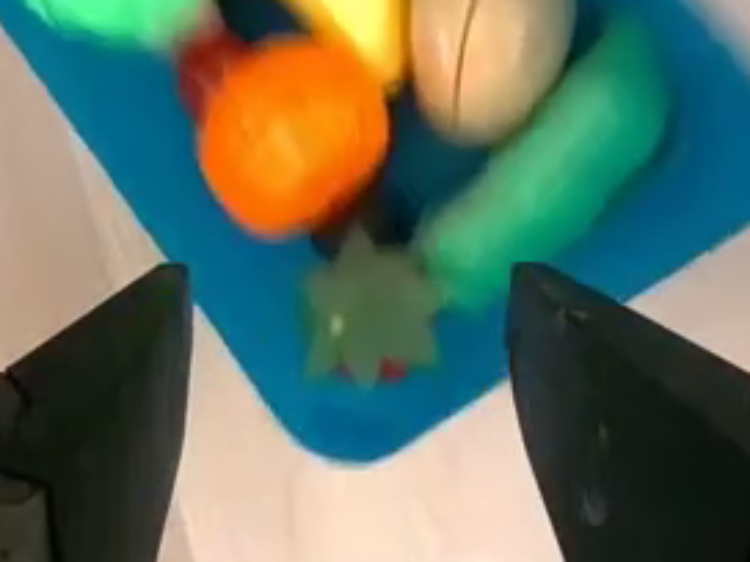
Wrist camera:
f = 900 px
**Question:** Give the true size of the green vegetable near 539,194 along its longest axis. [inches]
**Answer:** 2.8 in.

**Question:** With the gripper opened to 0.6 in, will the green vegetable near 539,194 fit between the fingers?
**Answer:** No.

